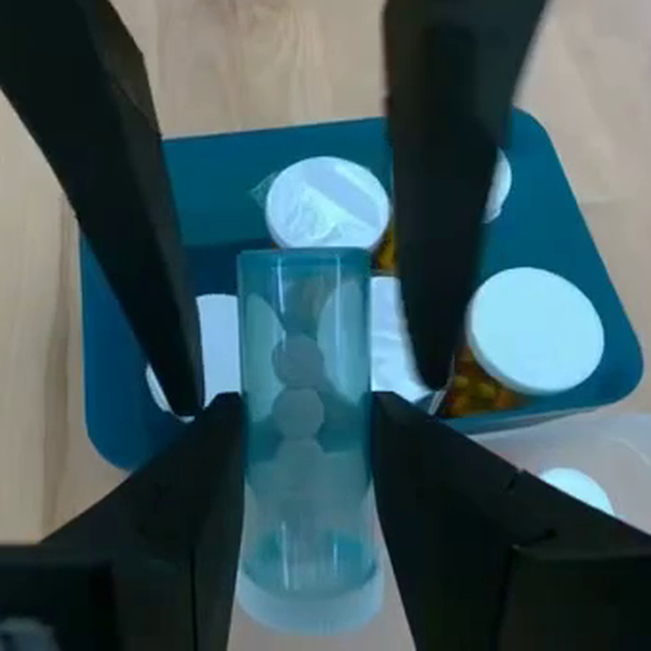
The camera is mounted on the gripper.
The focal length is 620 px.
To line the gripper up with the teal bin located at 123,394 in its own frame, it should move 0.051 m left and 0.042 m down.
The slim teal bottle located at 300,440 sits 0.013 m from the gripper's fingertips.
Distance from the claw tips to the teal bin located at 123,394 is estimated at 0.108 m.
